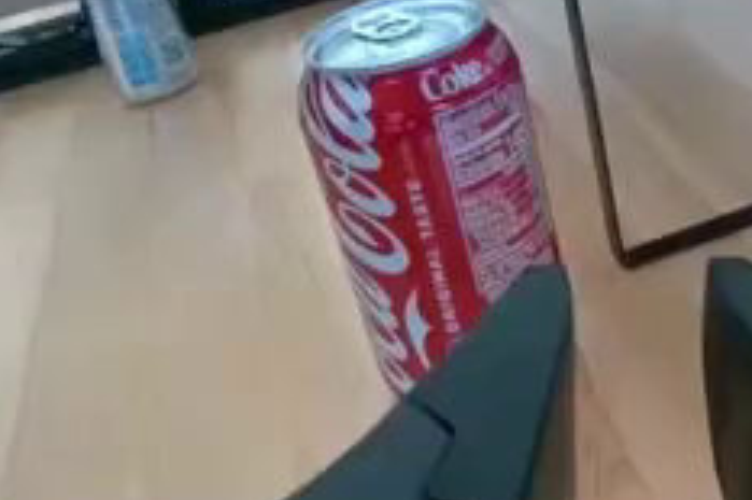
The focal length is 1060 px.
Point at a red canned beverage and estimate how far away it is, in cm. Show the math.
Pixel: (414, 82)
Endpoints: (329, 213), (533, 150)
Size in the image = sqrt((533 - 329)**2 + (213 - 150)**2) = 214 px
Real size ~ 5.9 cm
Depth = focal length * real size / size in the image = 1060 * 5.9 / 214 = 29.2 cm
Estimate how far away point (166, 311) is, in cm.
41.8
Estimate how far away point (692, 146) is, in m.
0.454
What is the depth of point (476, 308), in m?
0.300
